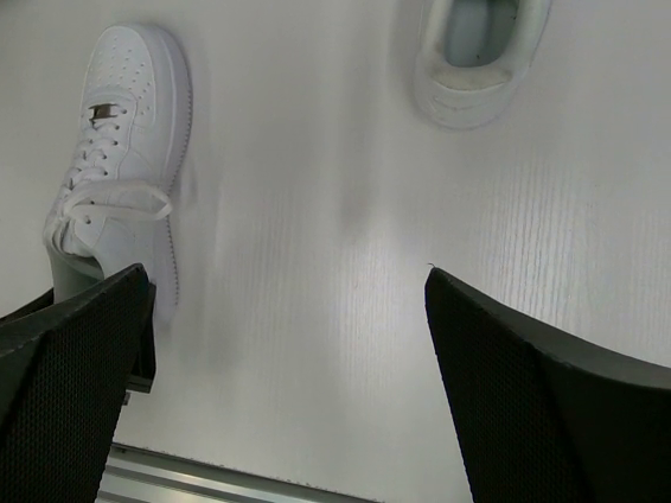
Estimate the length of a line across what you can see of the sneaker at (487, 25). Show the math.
Actual size ~ 6.9 cm
Endpoints: (422, 15), (541, 35)
Apparent size = sqrt((541 - 422)**2 + (35 - 15)**2) = 121 px
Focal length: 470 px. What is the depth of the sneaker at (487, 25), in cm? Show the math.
Depth = focal length * actual size / apparent size = 470 * 6.9 / 121 = 26.8 cm
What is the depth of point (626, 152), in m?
0.33
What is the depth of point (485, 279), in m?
0.36
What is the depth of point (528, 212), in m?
0.35
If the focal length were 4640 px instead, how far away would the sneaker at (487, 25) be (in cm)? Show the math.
Depth = focal length * actual size / apparent size = 4640 * 6.9 / 121 = 264.6 cm
